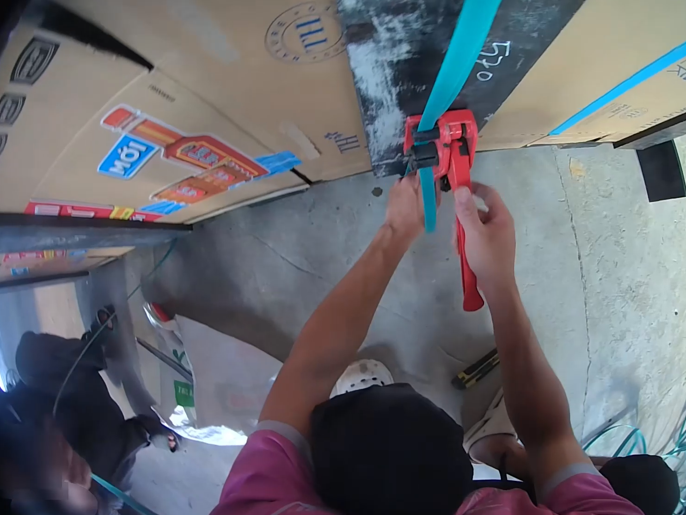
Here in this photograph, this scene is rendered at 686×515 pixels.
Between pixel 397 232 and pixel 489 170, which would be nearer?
pixel 397 232

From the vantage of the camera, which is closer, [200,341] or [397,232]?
[397,232]

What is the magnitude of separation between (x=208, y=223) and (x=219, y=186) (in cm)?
26.3

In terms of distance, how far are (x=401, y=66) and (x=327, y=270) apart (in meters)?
0.44

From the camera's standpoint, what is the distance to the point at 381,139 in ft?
1.02

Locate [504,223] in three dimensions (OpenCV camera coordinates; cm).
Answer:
(18.2, -3.9, 28.3)

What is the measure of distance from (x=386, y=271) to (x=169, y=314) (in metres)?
0.58

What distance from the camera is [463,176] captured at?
0.28 m

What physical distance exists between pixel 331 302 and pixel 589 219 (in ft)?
2.01

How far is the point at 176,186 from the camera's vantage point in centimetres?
34.2

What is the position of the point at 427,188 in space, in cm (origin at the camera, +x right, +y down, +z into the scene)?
(10.1, -8.5, 33.0)

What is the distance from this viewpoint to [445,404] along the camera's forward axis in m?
0.53

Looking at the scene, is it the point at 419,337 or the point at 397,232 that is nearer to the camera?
the point at 397,232

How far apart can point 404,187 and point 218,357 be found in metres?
0.49

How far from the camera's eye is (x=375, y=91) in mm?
201

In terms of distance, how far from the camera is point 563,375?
48.8 centimetres

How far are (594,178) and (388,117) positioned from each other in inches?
23.57

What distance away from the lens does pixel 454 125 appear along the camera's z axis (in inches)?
9.59

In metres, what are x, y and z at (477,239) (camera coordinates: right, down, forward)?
(0.147, -0.020, 0.289)

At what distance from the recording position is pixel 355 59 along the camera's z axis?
154 millimetres

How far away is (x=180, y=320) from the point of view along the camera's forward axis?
0.58 meters
